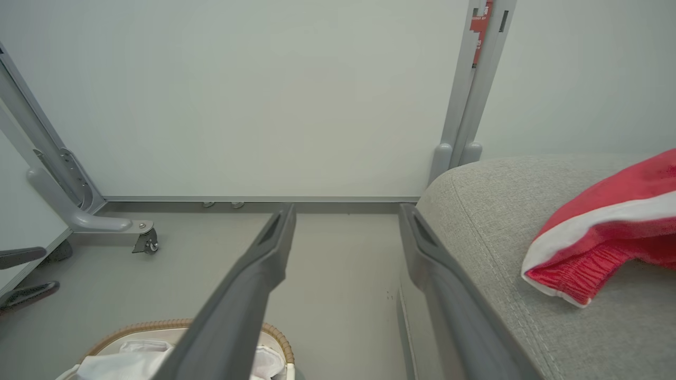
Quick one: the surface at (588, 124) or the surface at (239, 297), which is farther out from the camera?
surface at (588, 124)
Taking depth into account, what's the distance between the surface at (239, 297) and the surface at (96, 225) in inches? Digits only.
31.6
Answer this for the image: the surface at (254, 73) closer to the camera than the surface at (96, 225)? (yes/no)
yes
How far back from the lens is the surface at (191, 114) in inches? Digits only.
22.9
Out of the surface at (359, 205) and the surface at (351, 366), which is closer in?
surface at (351, 366)
